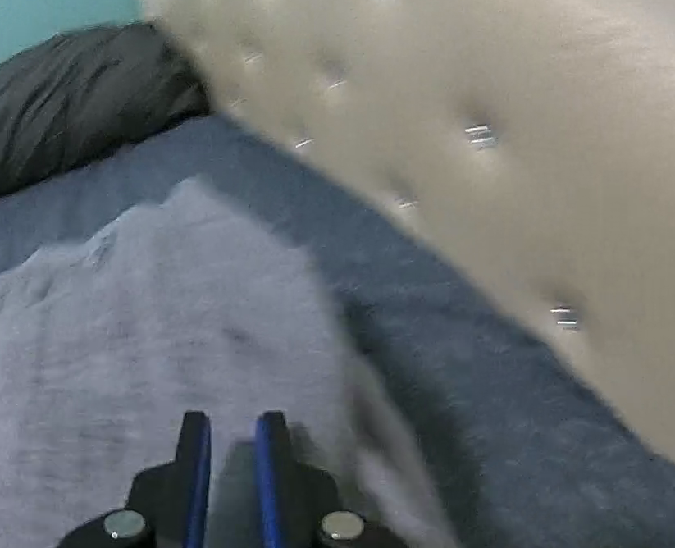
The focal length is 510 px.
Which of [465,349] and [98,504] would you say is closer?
[98,504]

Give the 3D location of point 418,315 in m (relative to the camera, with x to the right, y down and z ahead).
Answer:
(0.065, 0.032, 0.394)

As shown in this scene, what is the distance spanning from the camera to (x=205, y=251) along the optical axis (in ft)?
0.616

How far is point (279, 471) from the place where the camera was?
9.3cm

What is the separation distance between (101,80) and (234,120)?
0.231m

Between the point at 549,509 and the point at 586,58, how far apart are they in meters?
0.249

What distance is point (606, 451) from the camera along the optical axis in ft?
0.909

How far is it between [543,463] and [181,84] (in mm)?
732

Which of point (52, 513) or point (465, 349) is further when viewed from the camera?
point (465, 349)

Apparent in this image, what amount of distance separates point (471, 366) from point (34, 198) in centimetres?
70.5

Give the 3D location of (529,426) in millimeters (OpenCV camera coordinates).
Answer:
(130, 97, 305)

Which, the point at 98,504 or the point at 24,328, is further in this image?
the point at 24,328

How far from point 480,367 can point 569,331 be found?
0.070 meters

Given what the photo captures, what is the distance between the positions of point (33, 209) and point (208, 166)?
301 millimetres

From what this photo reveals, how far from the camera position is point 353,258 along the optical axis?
458 millimetres

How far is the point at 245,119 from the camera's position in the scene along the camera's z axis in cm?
71.3

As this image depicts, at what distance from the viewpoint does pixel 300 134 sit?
577mm

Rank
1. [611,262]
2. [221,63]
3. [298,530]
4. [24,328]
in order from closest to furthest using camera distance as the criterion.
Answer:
[298,530] < [24,328] < [611,262] < [221,63]

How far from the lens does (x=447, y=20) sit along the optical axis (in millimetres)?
303

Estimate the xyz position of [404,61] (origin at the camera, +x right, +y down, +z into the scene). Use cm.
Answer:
(5.7, -16.1, 36.1)

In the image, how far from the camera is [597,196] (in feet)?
0.861

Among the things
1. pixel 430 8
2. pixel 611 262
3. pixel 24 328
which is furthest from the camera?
pixel 430 8

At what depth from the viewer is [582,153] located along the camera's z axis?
0.260 metres
